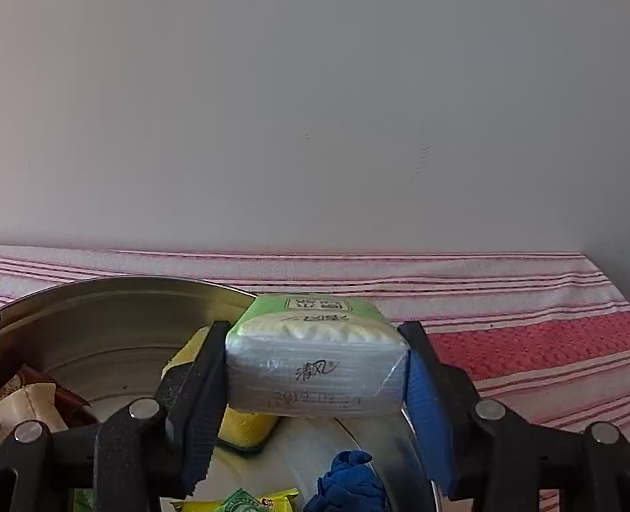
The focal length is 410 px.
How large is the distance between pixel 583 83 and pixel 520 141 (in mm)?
97

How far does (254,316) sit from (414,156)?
0.28 metres

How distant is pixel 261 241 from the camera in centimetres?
38.2

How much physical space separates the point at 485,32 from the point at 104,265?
39.8 cm

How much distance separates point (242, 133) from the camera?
0.32 meters

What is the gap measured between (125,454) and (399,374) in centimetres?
7.3

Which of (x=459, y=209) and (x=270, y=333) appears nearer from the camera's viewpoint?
(x=270, y=333)

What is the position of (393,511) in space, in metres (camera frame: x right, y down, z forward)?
(0.040, 0.132, 0.177)

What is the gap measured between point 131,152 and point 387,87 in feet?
0.74

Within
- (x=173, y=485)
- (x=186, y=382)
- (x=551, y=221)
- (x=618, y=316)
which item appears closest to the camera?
(x=173, y=485)

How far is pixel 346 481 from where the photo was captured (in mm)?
175

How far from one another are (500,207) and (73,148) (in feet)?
1.37

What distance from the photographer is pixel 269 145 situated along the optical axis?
0.33m

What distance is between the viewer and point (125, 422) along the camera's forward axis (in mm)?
73

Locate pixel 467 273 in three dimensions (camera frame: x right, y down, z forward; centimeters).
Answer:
(15.1, 1.9, 38.3)

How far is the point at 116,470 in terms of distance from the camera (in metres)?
0.06

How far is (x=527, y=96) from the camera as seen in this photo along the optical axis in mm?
319

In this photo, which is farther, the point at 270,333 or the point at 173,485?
the point at 270,333

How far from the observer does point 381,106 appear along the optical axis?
317 millimetres

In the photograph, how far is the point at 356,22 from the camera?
10.82 inches

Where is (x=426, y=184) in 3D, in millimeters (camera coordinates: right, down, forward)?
(103, -65, 363)

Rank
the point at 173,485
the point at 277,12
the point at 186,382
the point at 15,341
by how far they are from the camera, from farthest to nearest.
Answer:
the point at 277,12, the point at 15,341, the point at 186,382, the point at 173,485

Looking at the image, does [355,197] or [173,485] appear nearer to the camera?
[173,485]
